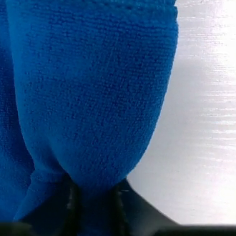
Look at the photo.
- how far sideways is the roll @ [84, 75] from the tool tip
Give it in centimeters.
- left by 0.3 cm
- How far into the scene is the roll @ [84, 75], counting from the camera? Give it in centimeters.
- 10.6 cm
